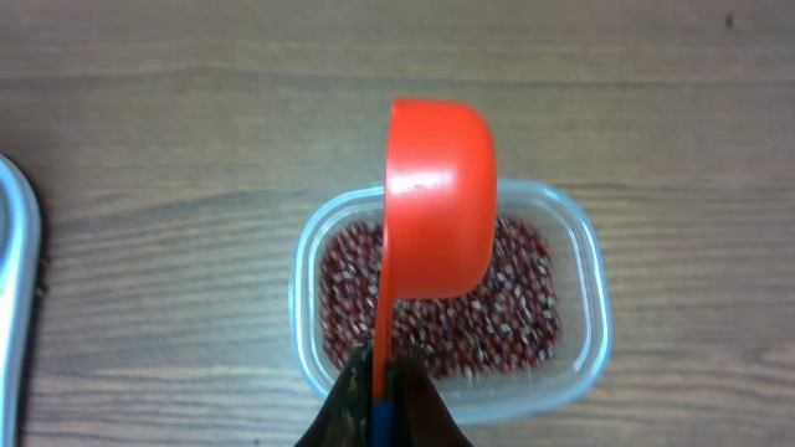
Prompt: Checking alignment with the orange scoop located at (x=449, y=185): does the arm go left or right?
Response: Looks like right.

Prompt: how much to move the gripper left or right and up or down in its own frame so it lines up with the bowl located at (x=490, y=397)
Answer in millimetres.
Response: You'd move 47 millimetres right and 90 millimetres down.

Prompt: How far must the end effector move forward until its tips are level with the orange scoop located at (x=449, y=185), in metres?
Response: About 0.018 metres.

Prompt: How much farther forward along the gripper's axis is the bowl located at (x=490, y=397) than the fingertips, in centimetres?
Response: 7.2 centimetres.

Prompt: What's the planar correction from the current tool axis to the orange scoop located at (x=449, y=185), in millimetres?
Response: Shift 13 millimetres right and 39 millimetres up.

